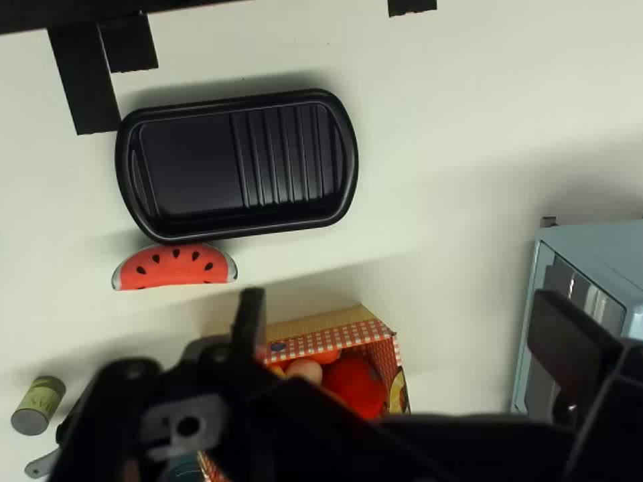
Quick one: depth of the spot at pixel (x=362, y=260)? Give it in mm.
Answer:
about 619 millimeters
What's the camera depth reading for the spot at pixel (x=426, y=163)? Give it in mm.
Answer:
about 578 millimeters
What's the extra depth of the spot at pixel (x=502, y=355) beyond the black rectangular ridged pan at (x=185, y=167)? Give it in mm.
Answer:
about 158 millimeters
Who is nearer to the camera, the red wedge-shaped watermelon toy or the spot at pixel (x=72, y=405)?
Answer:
the red wedge-shaped watermelon toy
